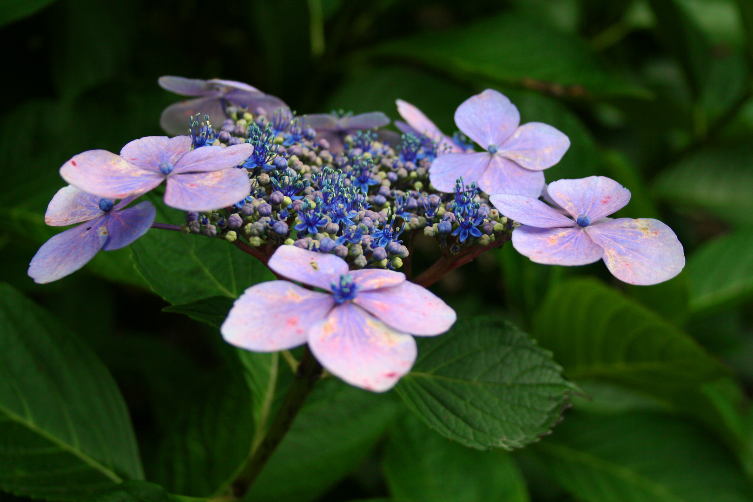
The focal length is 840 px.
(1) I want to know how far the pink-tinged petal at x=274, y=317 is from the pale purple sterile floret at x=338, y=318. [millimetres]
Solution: 10 millimetres.
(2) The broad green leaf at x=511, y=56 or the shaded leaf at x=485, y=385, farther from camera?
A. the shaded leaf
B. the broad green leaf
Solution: B
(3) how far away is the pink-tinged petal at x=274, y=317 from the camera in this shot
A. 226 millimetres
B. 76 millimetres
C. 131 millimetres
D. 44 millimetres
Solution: C
